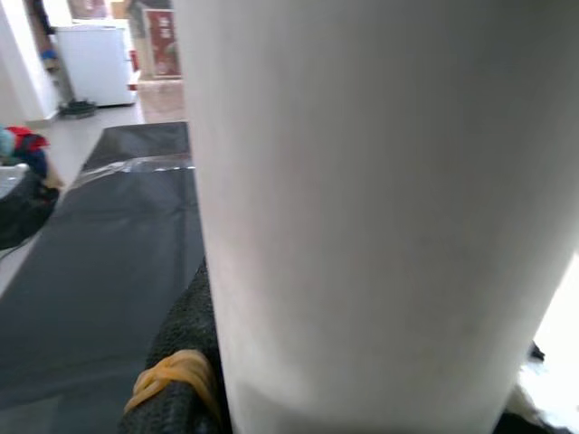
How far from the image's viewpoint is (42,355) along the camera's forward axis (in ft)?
0.811

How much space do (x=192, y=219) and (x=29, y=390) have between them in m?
0.201

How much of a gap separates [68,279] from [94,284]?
2.6 cm

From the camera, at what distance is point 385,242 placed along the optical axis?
47mm

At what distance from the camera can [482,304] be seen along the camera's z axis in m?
0.050

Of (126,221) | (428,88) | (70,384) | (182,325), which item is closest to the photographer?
(428,88)

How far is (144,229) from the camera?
0.374 meters

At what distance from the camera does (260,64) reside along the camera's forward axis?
0.044 m

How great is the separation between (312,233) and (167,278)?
0.947 ft

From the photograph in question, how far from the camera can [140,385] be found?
65mm

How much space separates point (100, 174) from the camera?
0.481 meters

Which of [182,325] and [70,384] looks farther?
[70,384]

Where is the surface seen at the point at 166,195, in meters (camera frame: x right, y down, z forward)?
(-0.146, -0.019, 0.433)

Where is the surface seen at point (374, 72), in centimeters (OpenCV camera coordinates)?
(1.0, -1.6, 4.2)

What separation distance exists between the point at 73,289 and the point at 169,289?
0.264ft

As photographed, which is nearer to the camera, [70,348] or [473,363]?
[473,363]

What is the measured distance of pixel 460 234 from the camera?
4.6 centimetres
